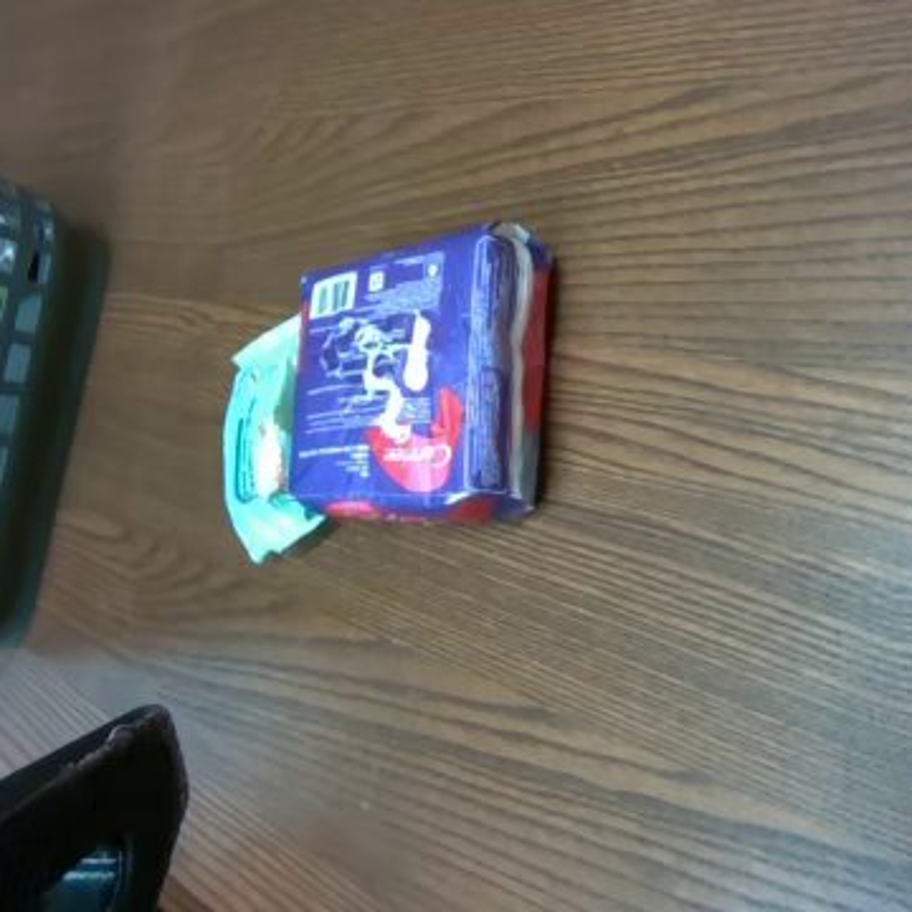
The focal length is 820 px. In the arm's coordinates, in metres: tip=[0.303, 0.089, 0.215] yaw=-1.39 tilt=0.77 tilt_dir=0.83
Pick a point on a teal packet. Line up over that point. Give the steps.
Teal packet: at (269, 518)
Where the gripper would land: (910, 641)
Error right in the image ≈ -0.323 m
Error up in the image ≈ 0.055 m
Image right, in the arm's axes = (cos(yaw), sin(yaw)) = (cos(-1.39), sin(-1.39)) = (0.180, -0.984)
Image up, in the arm's axes = (-sin(yaw), cos(yaw)) = (0.984, 0.180)
Move = error right × image right + error up × image up = -0.323 × (0.180, -0.984) + 0.055 × (0.984, 0.180) = (-0.004, 0.328) m
New position = tip + move = (0.303, 0.089) + (-0.004, 0.328) = (0.299, 0.417) m
Distance to move = √((-0.004)² + 0.328²) = 0.328 m
Lined up before moving (within 0.02 m)? 0.328 ≥ 0.02, so no
